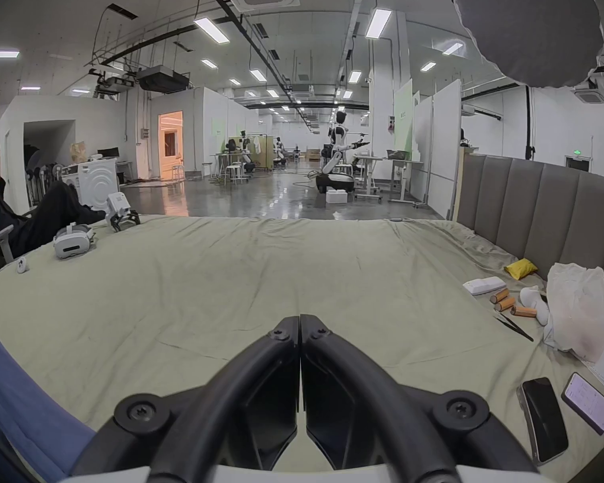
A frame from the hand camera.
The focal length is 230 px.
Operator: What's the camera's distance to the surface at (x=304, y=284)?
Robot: I'd estimate 22 inches.
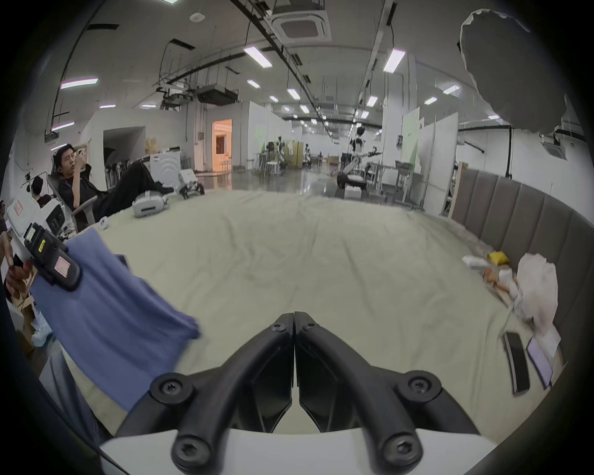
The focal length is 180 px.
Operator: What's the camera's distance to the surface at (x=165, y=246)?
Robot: I'd estimate 16 inches.
